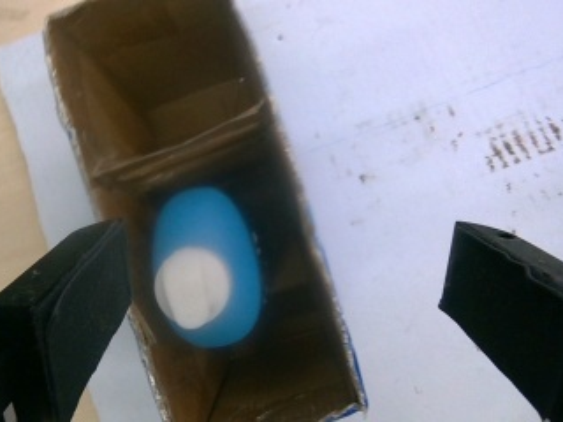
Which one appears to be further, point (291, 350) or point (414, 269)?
point (414, 269)

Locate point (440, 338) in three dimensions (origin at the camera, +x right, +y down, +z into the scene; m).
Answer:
(0.143, 0.115, 0.356)

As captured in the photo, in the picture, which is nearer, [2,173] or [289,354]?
[289,354]

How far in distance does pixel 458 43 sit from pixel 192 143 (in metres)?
0.30

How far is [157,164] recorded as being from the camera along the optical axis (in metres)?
0.21

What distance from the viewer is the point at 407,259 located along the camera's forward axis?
35.9 centimetres

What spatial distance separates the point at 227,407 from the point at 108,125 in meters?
0.19

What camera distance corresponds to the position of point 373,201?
0.36 m

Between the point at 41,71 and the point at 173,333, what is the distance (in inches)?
12.26

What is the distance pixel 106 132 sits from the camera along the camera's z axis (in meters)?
0.23

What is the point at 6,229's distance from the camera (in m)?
0.36

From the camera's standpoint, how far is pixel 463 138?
1.204 feet

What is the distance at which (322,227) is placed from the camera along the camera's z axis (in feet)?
1.18

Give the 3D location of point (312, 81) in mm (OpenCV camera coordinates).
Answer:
(28, -123, 366)

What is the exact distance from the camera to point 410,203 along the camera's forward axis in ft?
1.19

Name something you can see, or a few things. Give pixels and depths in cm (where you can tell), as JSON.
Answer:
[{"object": "blue carton", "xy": [333, 370]}, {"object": "blue bottle", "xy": [206, 268], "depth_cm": 16.0}]

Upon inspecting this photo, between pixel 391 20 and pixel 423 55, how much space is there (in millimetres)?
45

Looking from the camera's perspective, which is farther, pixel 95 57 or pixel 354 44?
pixel 354 44
